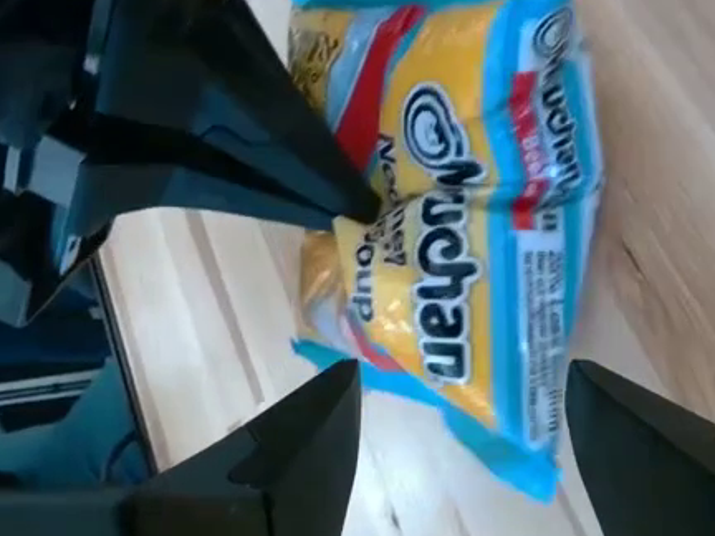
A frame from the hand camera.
2 centimeters forward along the gripper axis — would that still leave it short of the yellow Maruchan packet? Answer: yes
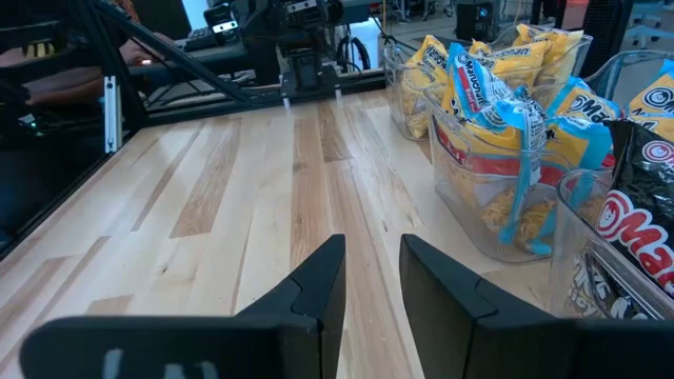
1 centimeter forward along the gripper axis — would that still leave it short of the black-red packet? Answer: yes
